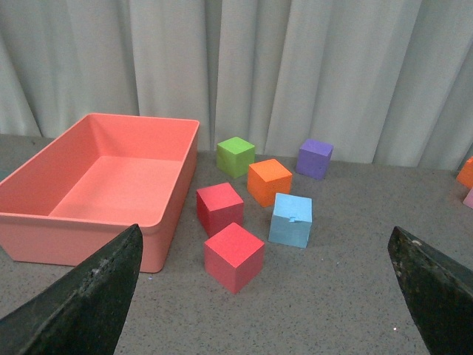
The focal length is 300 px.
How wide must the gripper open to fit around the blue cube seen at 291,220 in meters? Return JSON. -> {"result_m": 0.060}
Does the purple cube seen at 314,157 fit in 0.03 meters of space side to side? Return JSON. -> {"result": false}
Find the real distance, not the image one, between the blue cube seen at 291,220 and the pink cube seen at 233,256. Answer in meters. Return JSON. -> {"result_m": 0.118}
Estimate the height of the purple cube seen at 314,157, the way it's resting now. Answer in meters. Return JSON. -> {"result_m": 0.065}
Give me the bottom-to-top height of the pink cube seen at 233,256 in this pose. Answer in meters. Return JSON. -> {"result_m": 0.058}
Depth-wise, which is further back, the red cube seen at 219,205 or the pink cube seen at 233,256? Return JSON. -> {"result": "red cube"}
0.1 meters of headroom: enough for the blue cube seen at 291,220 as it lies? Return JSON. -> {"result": true}
